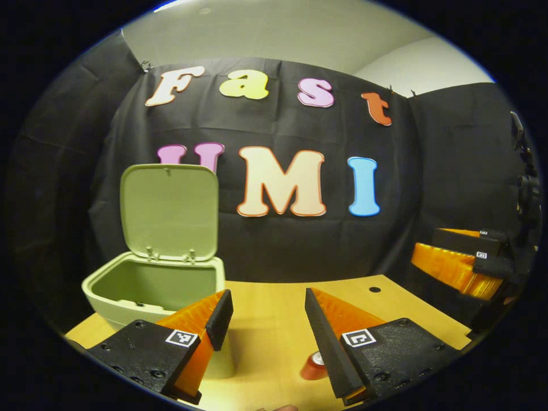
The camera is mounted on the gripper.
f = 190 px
The depth of the spot at (200,307) is 0.100 metres.
Of the spot at (370,262) and the spot at (168,225), the shallower in depth is the spot at (168,225).
The distance between the camera and the spot at (363,253) comes out to 0.751 metres.
Measured from the camera, the spot at (265,148) is 0.675 metres away.
A string stretched from the spot at (403,218) to the spot at (363,253) would measure 0.290 metres.
The spot at (405,133) lies at roughly 0.750 metres from the camera.
